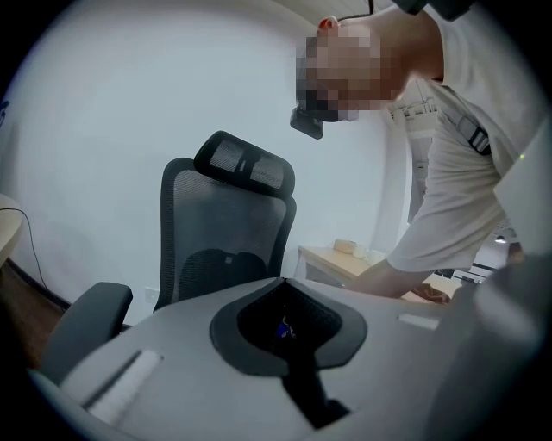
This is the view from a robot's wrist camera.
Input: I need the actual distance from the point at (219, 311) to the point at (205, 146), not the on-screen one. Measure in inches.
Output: 14.9 in
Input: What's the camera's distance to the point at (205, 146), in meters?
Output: 0.297 m
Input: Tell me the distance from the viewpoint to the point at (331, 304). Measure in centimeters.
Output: 6.5 cm
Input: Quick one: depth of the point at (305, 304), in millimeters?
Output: 79 mm
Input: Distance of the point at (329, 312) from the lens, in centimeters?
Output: 6.1 cm
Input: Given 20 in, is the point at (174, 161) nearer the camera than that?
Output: Yes
